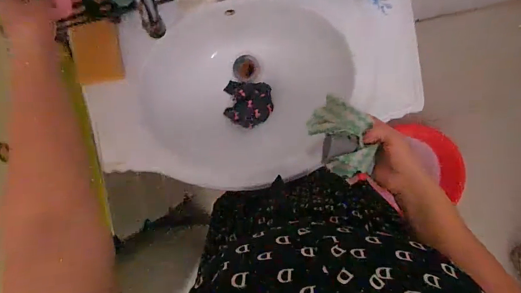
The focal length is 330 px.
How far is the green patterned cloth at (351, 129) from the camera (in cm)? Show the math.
Opposite edges: (340, 98), (340, 176)
Real span ≈ 11.1 cm
Apparent span = 176 - 98 = 78 px
Distance from the camera = focal length × real span / apparent span = 330 × 11.1 / 78 = 47.0 cm
